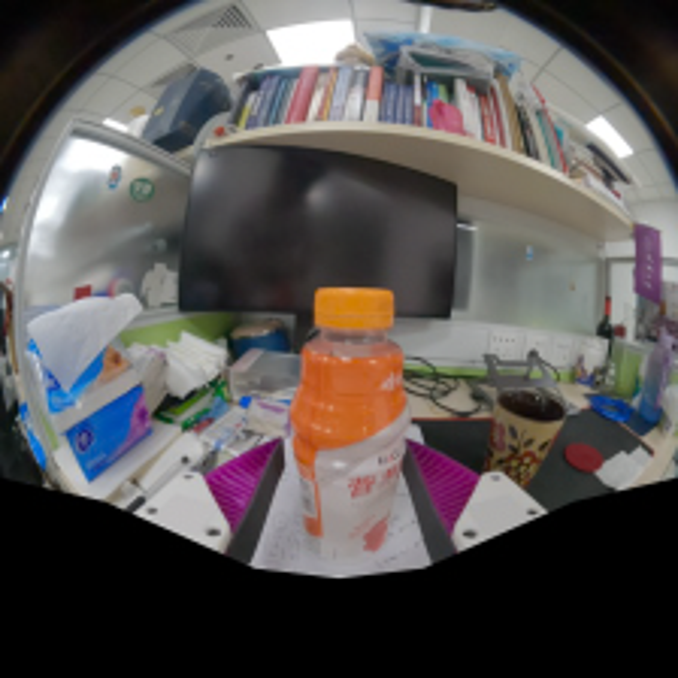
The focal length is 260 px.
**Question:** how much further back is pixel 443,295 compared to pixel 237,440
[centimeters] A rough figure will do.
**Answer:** 24 cm

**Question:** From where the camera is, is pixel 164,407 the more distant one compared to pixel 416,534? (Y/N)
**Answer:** Y

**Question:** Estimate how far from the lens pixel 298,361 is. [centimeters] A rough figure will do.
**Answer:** 50 cm

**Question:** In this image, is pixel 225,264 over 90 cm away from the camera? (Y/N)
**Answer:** N

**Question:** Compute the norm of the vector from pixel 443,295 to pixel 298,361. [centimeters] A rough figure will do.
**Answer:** 34 cm

